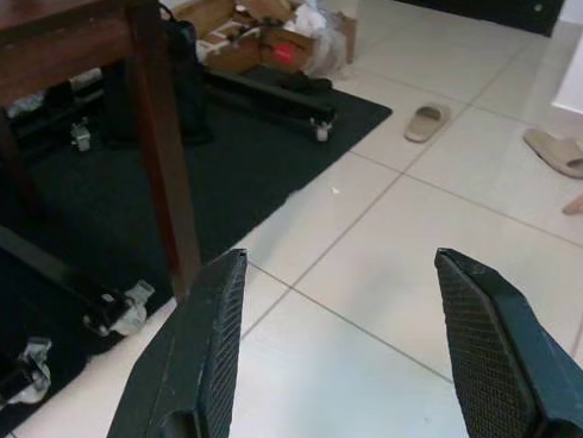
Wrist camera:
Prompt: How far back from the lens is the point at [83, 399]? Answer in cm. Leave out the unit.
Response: 83.4

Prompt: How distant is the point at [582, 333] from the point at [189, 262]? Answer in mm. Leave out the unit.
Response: 763

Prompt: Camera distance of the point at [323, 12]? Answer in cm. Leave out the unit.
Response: 162.4

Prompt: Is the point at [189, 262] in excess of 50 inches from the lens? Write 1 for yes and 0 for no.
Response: 0

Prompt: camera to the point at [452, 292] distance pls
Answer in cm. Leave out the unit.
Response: 10.1

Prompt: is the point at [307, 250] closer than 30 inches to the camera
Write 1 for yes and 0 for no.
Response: 0

